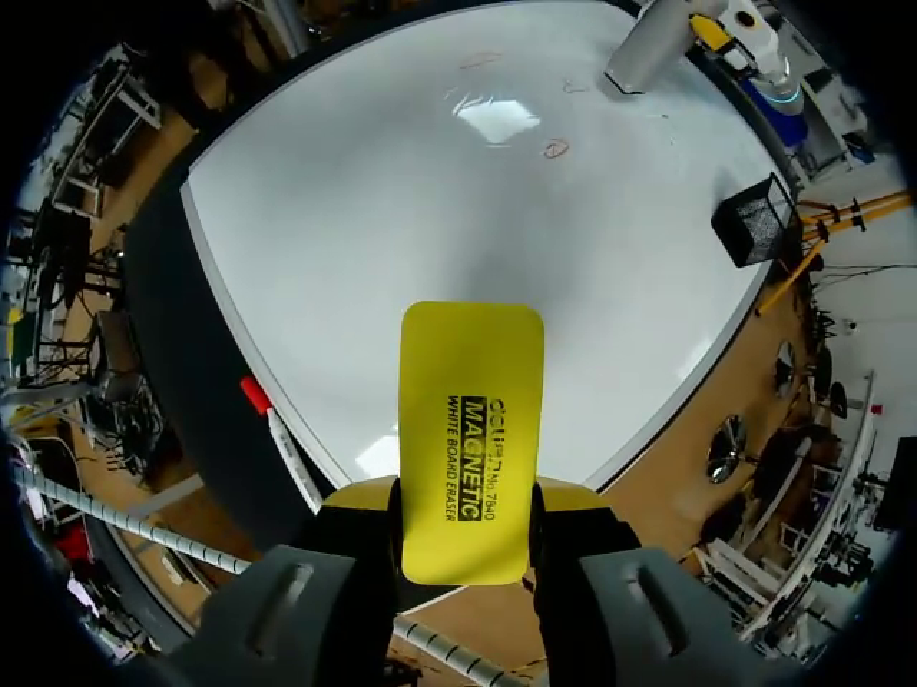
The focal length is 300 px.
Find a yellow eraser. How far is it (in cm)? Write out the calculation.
Position in the image: (473, 357)
Edges: (399, 441), (536, 446)
Span in the image = √((536 - 399)² + (446 - 441)²) = 137 px
True span ≈ 4.1 cm
Distance = focal length · true span / span in the image = 300 · 4.1 / 137 = 9.0 cm
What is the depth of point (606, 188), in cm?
23.9
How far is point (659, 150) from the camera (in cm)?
24.3
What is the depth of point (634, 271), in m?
0.240
